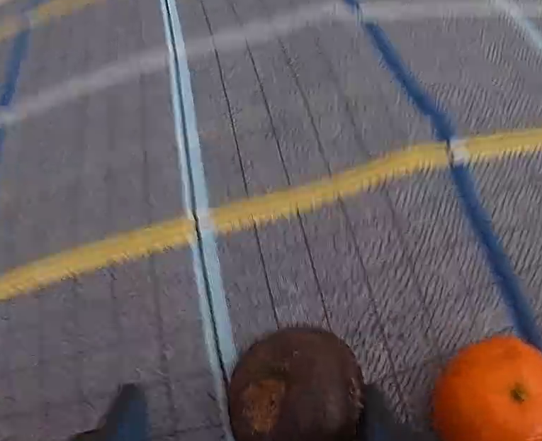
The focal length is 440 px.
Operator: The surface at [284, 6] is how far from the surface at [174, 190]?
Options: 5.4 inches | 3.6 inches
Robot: 5.4 inches
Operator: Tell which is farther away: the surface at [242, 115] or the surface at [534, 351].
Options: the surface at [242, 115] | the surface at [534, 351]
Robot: the surface at [242, 115]
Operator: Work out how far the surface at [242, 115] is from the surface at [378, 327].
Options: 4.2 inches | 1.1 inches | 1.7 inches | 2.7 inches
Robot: 4.2 inches
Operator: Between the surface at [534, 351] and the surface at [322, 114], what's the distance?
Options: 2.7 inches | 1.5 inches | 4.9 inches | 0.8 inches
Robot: 4.9 inches
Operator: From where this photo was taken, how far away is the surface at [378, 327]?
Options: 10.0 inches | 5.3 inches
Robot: 5.3 inches
